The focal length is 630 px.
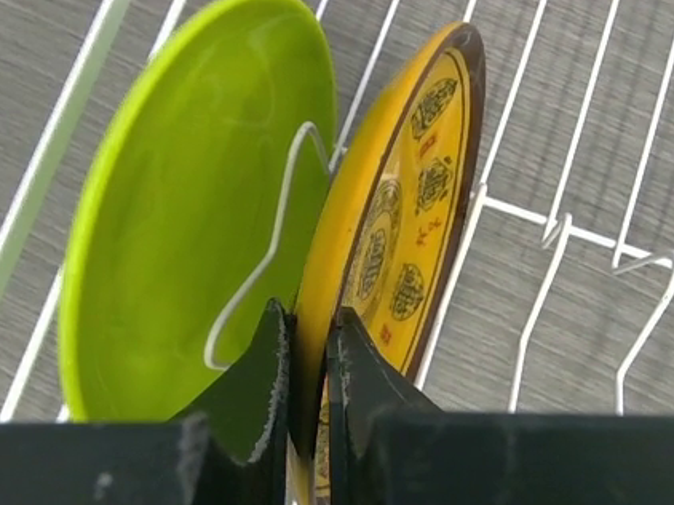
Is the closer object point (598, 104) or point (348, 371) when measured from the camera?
point (348, 371)

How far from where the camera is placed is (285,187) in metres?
0.213

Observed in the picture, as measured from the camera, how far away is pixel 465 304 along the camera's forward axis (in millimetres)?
270

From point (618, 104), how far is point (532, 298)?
0.320 ft

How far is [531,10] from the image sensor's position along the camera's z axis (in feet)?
0.943

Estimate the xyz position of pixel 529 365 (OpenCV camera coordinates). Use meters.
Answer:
(0.082, 0.048, 0.268)

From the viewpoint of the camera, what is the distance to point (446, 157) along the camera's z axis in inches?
8.22

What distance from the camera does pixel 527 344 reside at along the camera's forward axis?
26.9cm

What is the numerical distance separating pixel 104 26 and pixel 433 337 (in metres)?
0.202

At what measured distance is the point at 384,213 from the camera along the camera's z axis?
0.188m

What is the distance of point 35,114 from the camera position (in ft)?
0.910

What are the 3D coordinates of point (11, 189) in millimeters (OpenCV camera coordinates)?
(-143, -28, 272)

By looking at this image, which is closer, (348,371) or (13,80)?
(348,371)

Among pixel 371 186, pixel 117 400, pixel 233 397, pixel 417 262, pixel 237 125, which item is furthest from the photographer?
pixel 417 262

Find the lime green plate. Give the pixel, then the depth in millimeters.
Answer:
(186, 173), 162 millimeters

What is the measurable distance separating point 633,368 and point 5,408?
0.872 ft

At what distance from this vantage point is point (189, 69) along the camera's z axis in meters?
0.148

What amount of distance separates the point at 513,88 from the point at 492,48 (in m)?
0.021

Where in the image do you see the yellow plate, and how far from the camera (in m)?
(403, 198), 0.201 m
